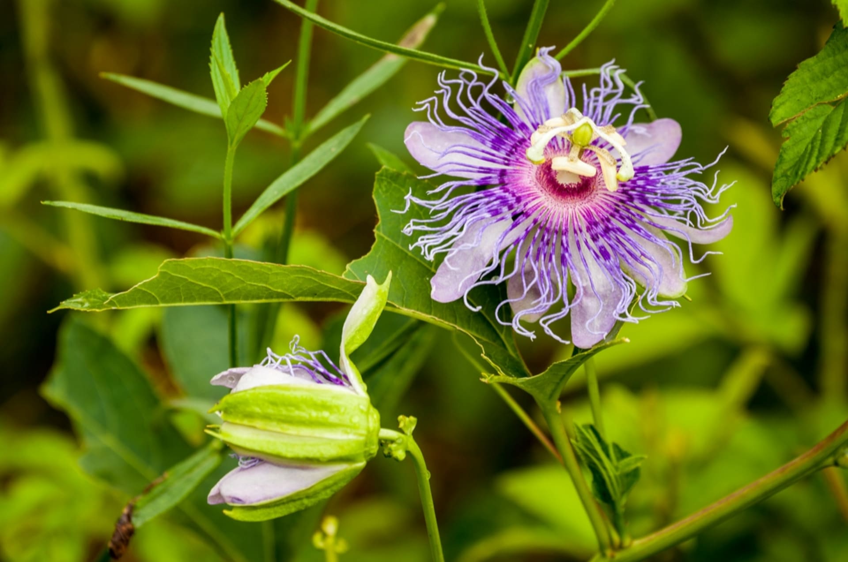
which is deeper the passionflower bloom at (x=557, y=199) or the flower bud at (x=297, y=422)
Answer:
The passionflower bloom.
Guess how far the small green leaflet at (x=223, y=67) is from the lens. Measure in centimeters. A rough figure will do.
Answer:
About 28 centimeters.
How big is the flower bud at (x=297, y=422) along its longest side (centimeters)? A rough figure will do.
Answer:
About 5 centimeters.
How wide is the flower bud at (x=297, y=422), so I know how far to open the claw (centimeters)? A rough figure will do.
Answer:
About 3 centimeters.
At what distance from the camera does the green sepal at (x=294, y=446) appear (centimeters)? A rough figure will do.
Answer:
About 25 centimeters.
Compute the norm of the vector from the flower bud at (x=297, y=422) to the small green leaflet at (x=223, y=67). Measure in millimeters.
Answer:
About 78 millimeters.
